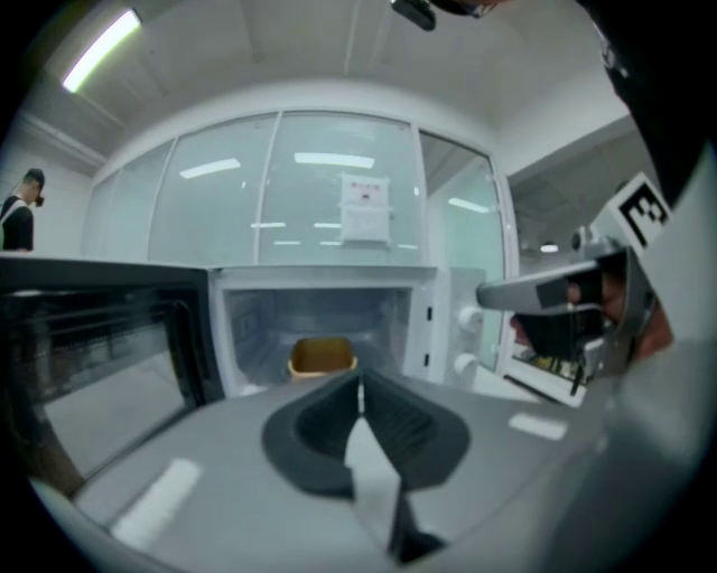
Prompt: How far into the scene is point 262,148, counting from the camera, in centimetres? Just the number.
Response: 89.7

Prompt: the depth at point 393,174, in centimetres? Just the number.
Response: 104.9

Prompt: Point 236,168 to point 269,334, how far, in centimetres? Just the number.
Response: 122.1

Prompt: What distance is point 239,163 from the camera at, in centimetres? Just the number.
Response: 87.6

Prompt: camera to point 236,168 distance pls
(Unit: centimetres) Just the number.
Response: 87.5

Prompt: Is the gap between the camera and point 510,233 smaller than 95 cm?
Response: no

